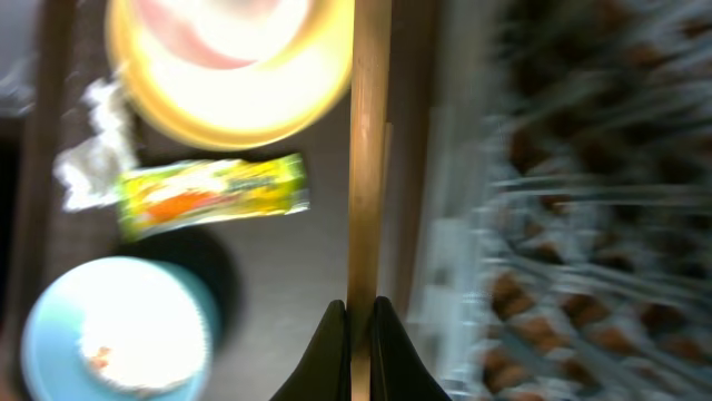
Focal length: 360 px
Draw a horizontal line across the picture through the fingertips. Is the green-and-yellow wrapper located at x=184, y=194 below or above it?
The green-and-yellow wrapper located at x=184, y=194 appears above the fingertips in the picture.
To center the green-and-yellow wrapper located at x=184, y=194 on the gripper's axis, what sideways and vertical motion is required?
The alignment correction needed for the green-and-yellow wrapper located at x=184, y=194 in the end effector's frame is 5.0 inches left and 1.5 inches down.
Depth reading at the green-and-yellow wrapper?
The distance between the lens and the green-and-yellow wrapper is 10.6 inches.
